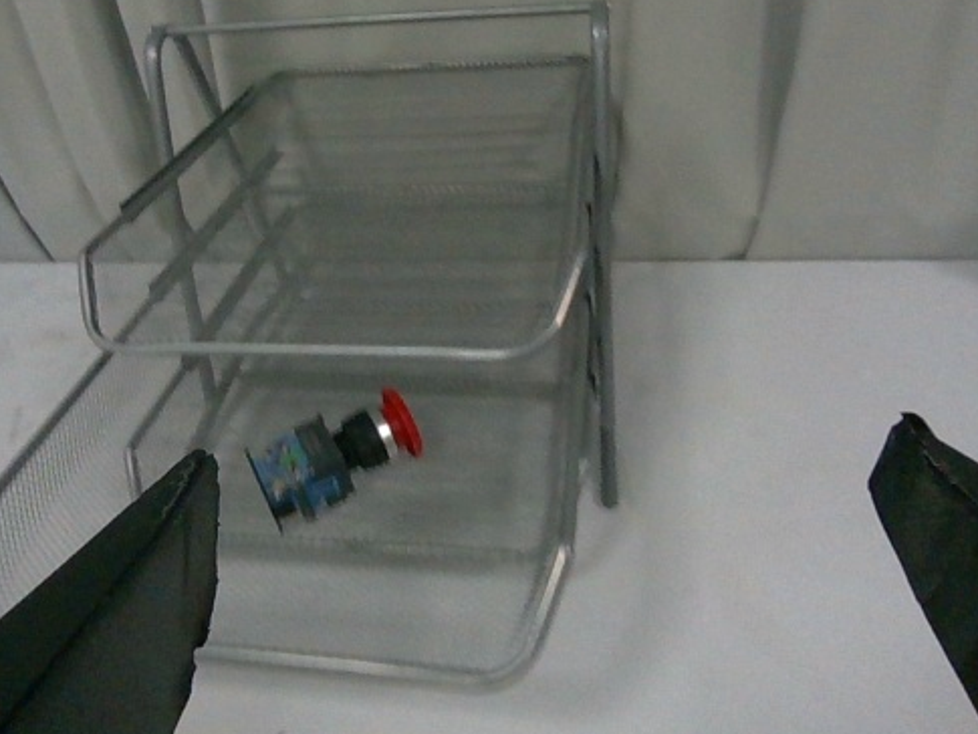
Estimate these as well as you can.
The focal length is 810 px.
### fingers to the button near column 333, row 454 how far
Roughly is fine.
Around 29 cm.

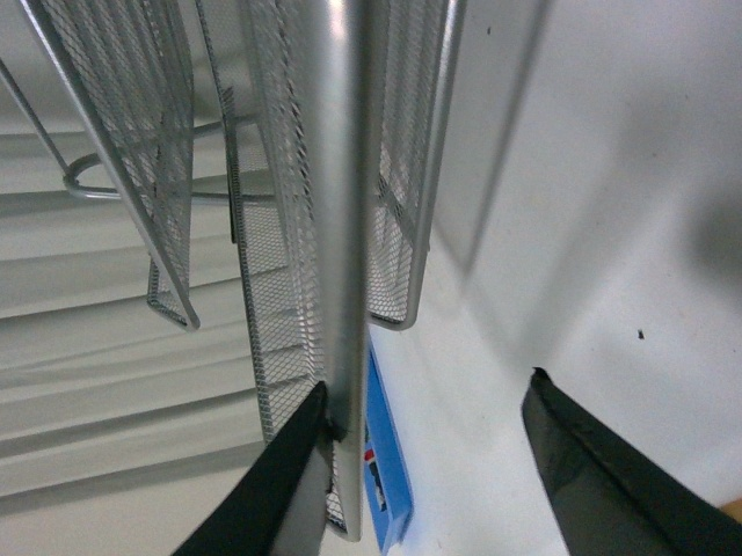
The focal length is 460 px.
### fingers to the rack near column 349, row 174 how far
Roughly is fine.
Around 6 cm.

